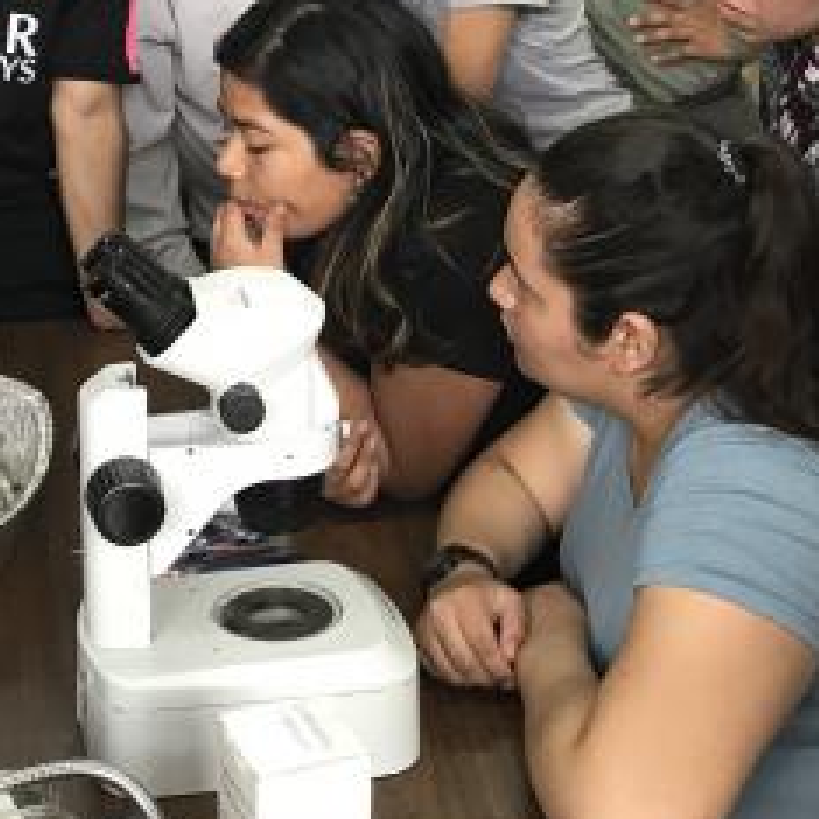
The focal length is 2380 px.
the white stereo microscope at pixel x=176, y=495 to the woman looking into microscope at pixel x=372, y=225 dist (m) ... 0.52
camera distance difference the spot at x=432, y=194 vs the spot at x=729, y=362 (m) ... 0.37
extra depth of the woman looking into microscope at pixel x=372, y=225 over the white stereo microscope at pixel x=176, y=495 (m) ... 0.47
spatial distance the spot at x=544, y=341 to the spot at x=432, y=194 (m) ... 0.35
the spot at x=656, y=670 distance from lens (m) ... 1.41
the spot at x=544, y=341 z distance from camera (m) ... 1.62
